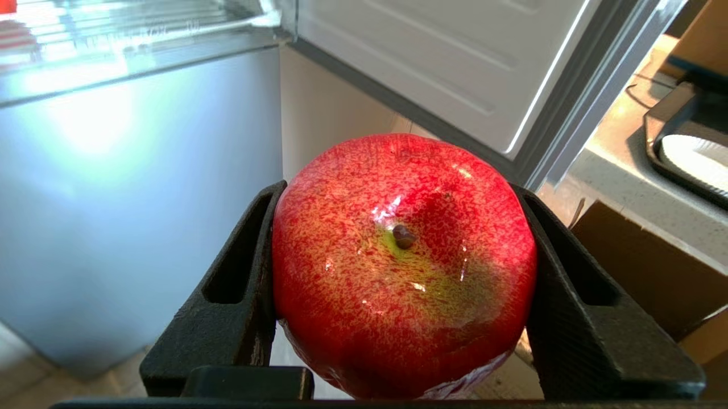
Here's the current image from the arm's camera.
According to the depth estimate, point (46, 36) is 0.44 metres from the camera.
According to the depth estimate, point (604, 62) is 0.31 metres from the camera.
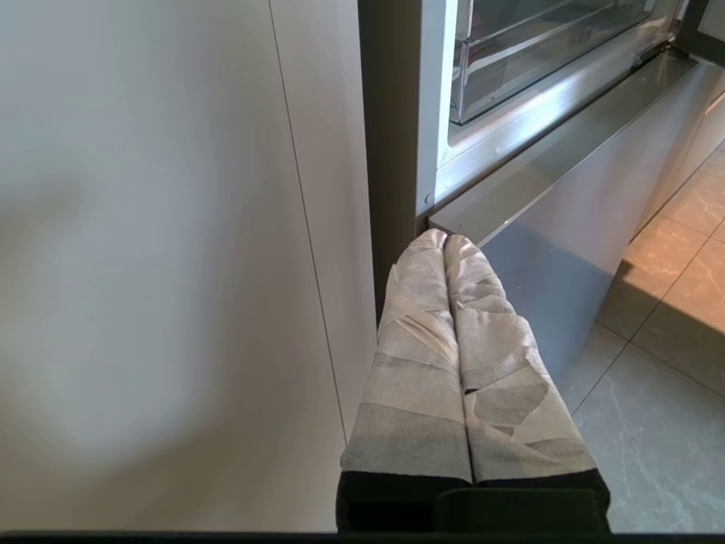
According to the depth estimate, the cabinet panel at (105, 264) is 0.26 metres from the camera.
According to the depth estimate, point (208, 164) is 0.28 metres from the camera.
